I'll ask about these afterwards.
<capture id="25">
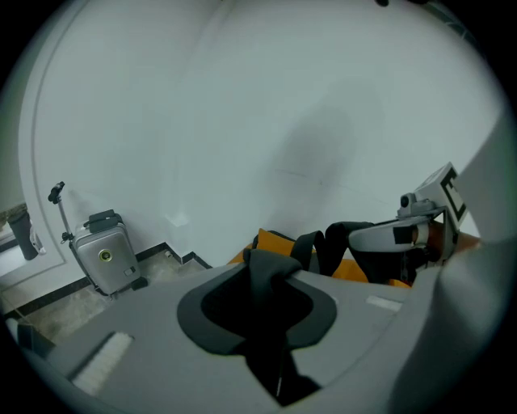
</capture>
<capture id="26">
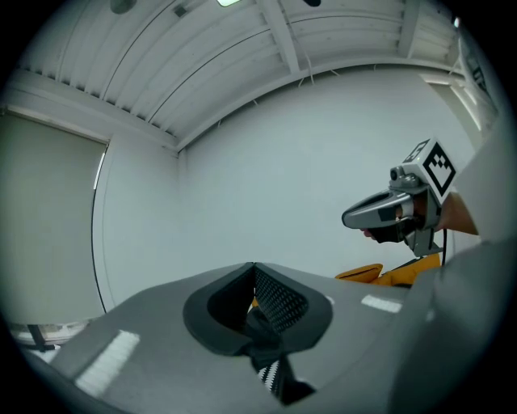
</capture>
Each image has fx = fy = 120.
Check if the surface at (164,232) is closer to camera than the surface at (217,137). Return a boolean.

true

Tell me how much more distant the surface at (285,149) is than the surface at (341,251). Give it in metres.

0.310

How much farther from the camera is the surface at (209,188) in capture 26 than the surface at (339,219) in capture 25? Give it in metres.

0.982

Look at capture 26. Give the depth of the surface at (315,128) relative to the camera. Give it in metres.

1.032

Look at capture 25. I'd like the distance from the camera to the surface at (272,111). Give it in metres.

0.480

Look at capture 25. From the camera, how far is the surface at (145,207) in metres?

0.764

